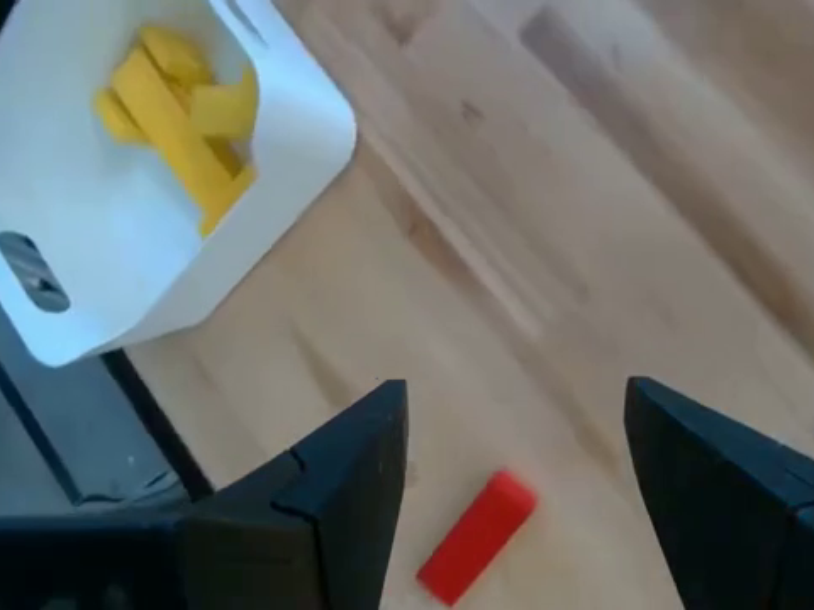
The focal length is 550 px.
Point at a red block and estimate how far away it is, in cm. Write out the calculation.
Pixel: (499, 510)
Opposite edges: (456, 522), (496, 553)
Size in pixels = √((496 - 456)² + (553 - 522)²) = 51 px
Physical size ≈ 2.4 cm
Depth = focal length · physical size / size in pixels = 550 · 2.4 / 51 = 25.9 cm
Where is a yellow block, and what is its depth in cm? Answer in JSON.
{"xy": [175, 51], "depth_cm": 29.3}
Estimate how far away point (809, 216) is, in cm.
21.8
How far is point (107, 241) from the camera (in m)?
0.339
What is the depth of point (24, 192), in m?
0.312
